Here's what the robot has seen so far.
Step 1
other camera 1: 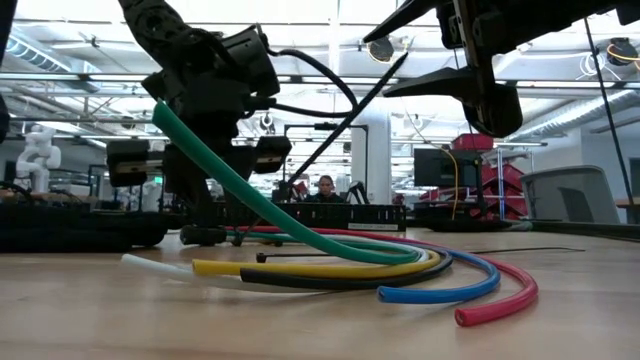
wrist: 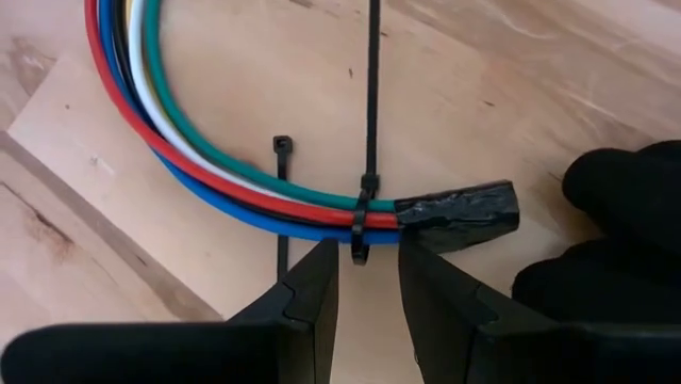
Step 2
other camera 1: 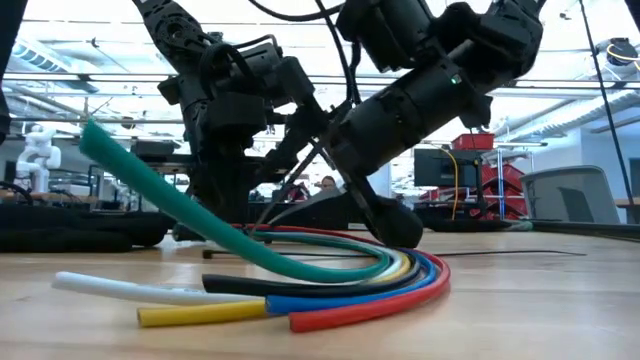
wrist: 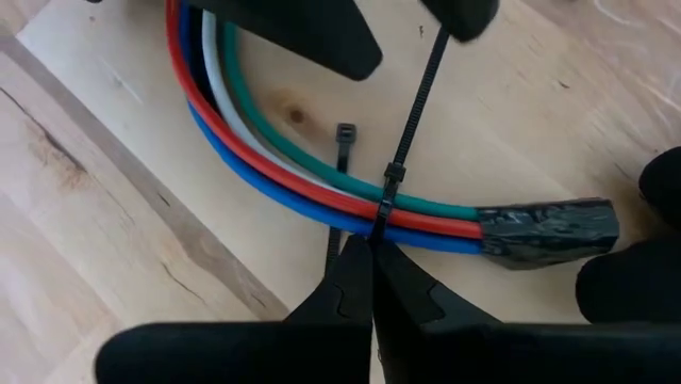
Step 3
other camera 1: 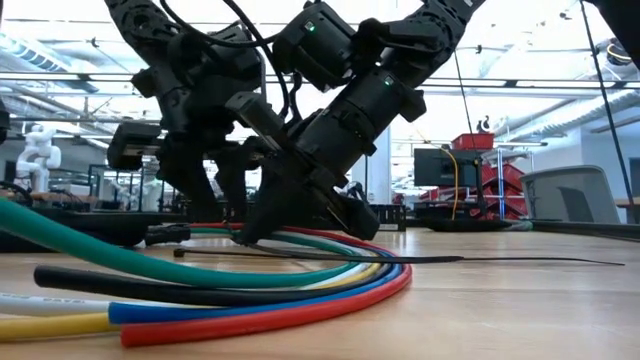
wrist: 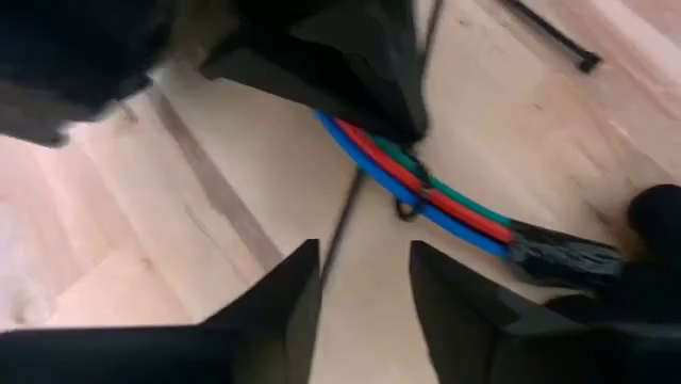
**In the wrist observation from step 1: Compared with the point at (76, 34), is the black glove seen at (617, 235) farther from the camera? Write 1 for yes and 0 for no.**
0

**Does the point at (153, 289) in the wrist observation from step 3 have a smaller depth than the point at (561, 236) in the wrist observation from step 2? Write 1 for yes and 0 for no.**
0

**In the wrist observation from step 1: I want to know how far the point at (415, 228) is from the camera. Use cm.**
roughly 11.0 centimeters

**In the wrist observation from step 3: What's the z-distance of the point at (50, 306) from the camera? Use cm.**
roughly 14.9 centimeters

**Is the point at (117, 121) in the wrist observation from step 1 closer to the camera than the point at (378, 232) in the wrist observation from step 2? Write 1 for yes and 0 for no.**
0

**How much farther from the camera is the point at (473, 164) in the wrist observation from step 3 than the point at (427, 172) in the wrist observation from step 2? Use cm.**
2.5 centimeters

